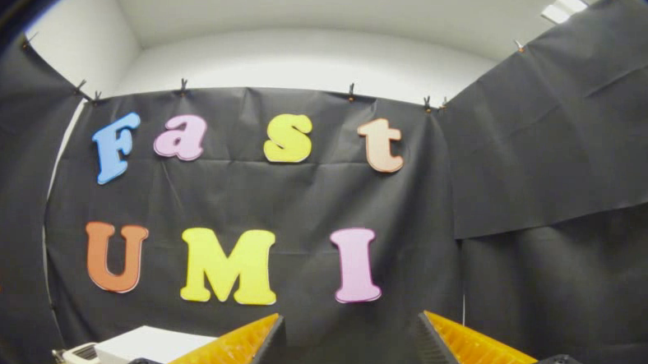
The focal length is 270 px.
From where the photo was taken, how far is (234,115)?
104.8cm

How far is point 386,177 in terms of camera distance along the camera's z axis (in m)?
1.05

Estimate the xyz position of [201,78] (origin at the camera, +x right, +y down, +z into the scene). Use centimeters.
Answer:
(-59.3, -58.3, 109.5)

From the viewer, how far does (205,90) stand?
1056 mm

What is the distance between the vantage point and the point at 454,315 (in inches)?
33.17

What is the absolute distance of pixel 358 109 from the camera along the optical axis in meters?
1.17

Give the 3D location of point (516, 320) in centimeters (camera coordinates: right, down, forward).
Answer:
(61.0, 47.5, 56.0)

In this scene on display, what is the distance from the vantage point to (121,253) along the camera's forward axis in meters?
0.74

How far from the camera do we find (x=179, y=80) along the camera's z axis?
106.2 centimetres

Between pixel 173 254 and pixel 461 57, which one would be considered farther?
pixel 461 57

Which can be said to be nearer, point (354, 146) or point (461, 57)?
point (354, 146)

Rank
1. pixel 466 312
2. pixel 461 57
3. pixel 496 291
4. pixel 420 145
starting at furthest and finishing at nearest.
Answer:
pixel 461 57, pixel 420 145, pixel 466 312, pixel 496 291

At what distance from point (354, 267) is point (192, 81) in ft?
3.87

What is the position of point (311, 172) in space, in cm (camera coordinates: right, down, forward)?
(-4.9, -4.0, 102.6)

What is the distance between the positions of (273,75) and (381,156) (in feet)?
2.25

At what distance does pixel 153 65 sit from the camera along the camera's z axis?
4.774 feet

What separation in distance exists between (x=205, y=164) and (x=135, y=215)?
36.1 centimetres

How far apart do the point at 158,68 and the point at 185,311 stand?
175.5 centimetres

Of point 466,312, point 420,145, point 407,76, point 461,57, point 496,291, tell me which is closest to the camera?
point 496,291

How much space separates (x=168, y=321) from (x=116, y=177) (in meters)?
0.67

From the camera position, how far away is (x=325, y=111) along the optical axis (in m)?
1.13

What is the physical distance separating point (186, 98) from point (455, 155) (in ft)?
4.03
